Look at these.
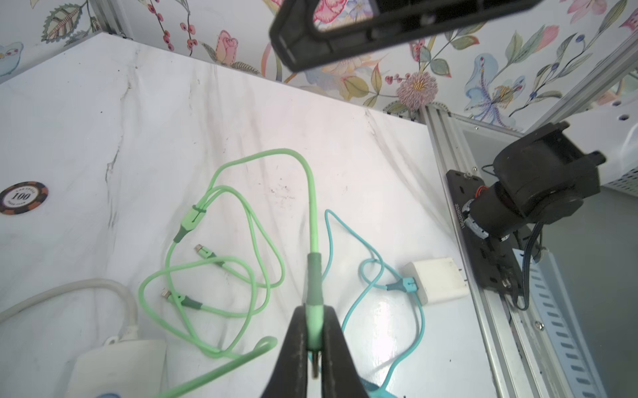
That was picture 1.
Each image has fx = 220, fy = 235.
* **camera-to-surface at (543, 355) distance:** 262 millimeters.
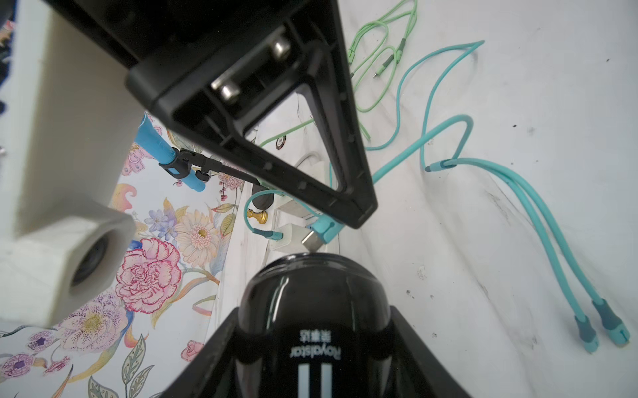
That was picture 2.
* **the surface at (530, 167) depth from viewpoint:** 187 millimeters.
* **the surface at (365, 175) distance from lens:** 93 millimeters.
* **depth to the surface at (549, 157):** 180 millimeters.
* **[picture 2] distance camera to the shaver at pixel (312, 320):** 68 millimeters.
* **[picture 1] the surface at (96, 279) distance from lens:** 213 millimeters.
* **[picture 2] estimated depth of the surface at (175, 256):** 563 millimeters.
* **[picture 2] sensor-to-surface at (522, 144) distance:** 196 millimeters.
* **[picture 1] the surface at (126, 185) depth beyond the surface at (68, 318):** 81 millimeters.
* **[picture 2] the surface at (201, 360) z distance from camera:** 66 millimeters.
